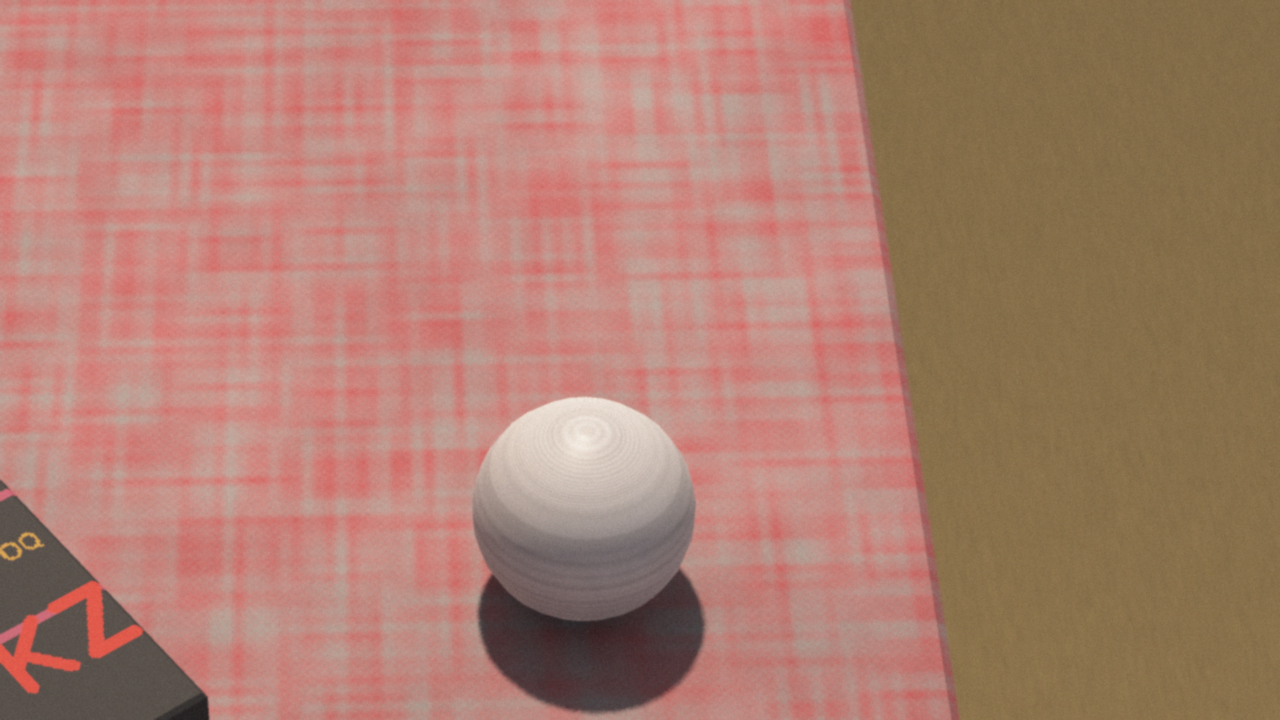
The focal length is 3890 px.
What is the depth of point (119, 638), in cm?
63.9
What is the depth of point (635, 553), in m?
0.727
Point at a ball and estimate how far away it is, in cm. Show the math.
Location: (583, 509)
Endpoints: (534, 609), (633, 410)
Span in the image = sqrt((633 - 534)**2 + (609 - 410)**2) = 222 px
Physical span ~ 4.2 cm
Depth = focal length * physical span / span in the image = 3890 * 4.2 / 222 = 73.6 cm
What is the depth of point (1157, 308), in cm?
172.7
